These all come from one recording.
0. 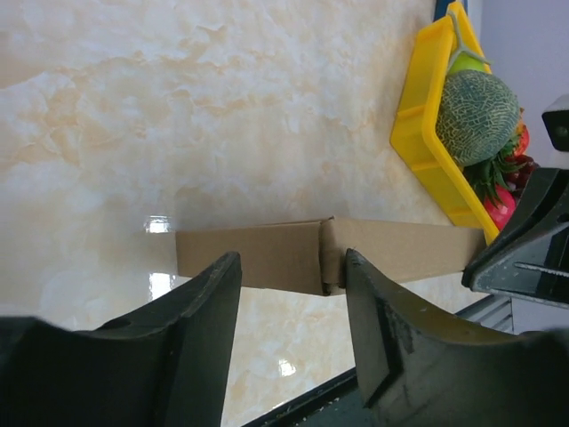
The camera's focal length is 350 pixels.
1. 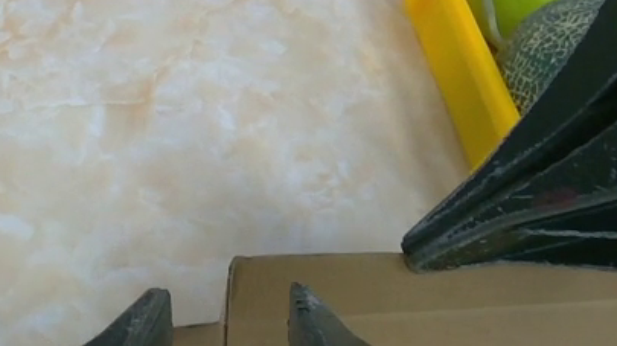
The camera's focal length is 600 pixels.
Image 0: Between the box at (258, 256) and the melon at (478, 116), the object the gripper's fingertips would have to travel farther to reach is the melon.
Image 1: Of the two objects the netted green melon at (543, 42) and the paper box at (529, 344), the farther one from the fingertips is the netted green melon.
